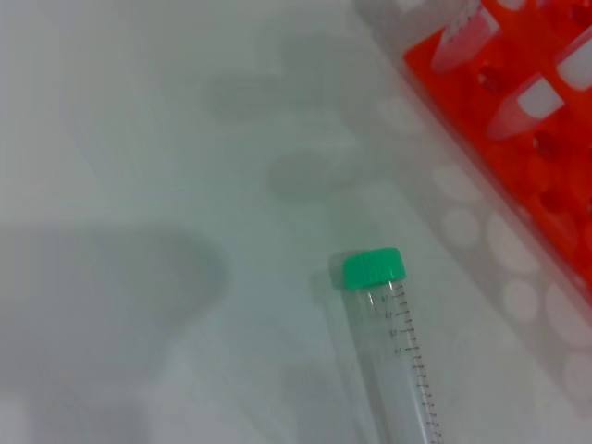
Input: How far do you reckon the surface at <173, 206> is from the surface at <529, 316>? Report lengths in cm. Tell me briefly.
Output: About 13.7 cm apart.
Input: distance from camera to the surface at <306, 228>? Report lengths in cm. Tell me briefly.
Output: Roughly 19.5 cm.
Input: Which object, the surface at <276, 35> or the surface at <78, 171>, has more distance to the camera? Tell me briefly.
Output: the surface at <276, 35>
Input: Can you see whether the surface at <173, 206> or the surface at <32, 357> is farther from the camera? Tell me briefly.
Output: the surface at <173, 206>
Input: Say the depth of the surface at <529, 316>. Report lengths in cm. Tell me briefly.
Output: About 21.3 cm from the camera.
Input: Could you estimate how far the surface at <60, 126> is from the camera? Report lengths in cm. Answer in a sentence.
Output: Its depth is about 18.0 cm.
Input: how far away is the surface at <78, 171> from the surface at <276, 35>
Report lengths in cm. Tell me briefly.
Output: Roughly 9.1 cm.
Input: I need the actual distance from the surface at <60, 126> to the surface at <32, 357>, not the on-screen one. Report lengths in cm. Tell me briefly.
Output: Around 7.2 cm.
